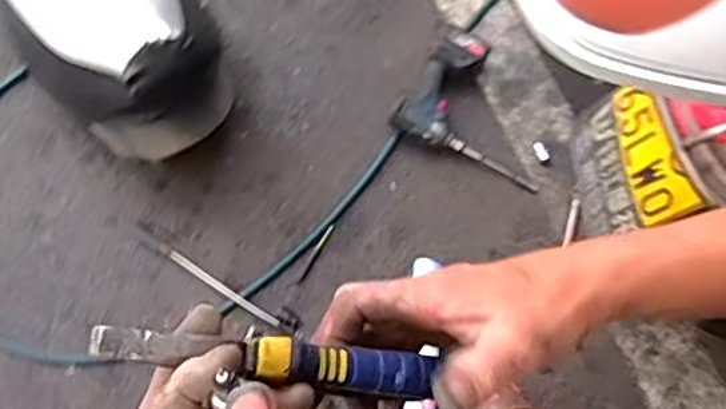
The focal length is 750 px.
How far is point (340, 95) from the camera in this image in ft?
5.075

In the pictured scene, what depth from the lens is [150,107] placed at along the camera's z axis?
4.008 feet

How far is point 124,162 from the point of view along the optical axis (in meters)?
1.428

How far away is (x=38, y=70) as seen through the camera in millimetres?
1362

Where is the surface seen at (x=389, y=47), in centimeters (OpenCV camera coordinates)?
(5.5, -33.1, 158.5)

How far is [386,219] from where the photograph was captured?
1.436m

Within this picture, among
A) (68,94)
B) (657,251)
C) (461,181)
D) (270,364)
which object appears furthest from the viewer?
(461,181)

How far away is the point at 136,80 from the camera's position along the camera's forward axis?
119.1 cm

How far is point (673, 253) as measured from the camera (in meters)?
0.376

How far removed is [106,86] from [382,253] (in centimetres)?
57.3

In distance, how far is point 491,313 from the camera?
0.353m

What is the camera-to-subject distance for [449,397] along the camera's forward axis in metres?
0.307

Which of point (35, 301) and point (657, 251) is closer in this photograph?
point (657, 251)

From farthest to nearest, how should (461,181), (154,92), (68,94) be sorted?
(461,181) > (68,94) > (154,92)

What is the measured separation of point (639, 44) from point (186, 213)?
1.062 m

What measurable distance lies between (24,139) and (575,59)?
121.3 cm

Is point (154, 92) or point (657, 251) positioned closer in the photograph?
point (657, 251)

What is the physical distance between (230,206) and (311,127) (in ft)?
0.785

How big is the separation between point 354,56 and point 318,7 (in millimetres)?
142

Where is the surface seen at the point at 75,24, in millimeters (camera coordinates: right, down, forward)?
(-494, -309, 1291)

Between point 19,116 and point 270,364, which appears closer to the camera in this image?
point 270,364

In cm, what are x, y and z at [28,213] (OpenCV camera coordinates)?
(-63.0, 1.6, 141.5)

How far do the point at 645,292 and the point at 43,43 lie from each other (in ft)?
3.955
